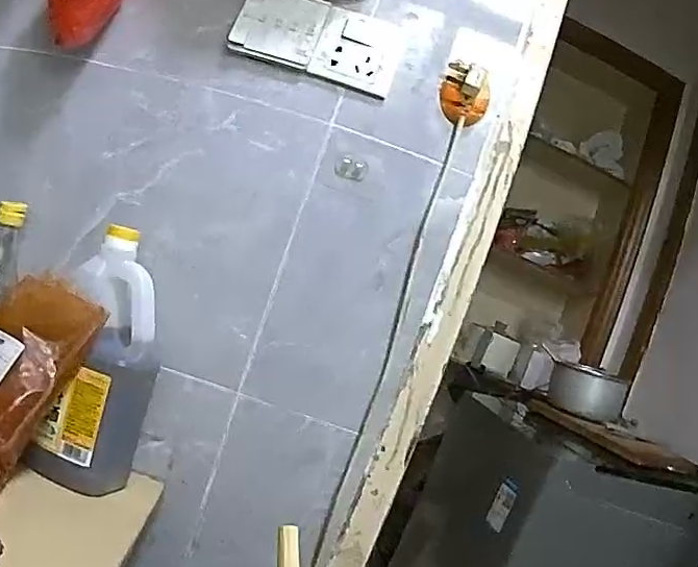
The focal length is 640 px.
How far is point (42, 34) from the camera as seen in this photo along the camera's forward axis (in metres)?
0.626

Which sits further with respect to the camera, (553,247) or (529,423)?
(553,247)

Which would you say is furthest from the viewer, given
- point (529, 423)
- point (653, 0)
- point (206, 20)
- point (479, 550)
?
point (653, 0)

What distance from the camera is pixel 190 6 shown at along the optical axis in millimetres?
637

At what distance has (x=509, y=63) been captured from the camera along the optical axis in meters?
0.672

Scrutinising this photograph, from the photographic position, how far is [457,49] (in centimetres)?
66.4

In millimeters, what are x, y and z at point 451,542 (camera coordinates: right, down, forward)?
(231, 549, 1295)

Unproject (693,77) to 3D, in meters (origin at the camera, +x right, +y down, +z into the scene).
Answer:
(1.182, -0.781, 1.931)

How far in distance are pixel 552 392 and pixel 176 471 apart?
106.7 centimetres

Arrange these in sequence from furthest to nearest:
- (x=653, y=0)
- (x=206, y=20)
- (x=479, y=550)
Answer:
(x=653, y=0)
(x=479, y=550)
(x=206, y=20)

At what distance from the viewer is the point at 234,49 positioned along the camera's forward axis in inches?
25.11

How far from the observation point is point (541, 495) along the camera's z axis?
1.055 meters

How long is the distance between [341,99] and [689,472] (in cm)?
108.4

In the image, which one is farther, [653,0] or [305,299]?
[653,0]

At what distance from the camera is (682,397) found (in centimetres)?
152.2

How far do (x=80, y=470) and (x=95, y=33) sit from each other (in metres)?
0.444

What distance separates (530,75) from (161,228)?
433mm

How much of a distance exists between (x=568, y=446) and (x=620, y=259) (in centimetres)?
99.8

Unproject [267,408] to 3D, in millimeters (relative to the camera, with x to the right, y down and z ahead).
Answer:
(-86, 130, 660)

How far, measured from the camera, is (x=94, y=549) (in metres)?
0.460

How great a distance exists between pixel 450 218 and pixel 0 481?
0.509m

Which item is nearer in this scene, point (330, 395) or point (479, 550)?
point (330, 395)

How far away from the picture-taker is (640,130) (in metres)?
2.023
